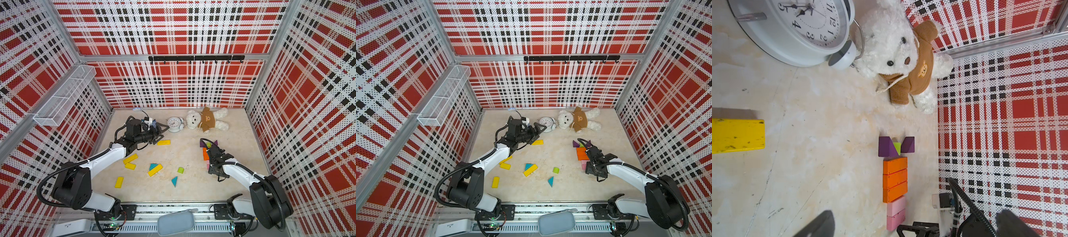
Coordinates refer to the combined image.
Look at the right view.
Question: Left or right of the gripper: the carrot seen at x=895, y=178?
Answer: left

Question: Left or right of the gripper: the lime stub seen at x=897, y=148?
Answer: left

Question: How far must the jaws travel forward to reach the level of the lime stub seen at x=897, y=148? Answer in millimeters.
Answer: approximately 279 millimeters

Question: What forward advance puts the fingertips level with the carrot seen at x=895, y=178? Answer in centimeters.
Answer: approximately 23.7 centimeters

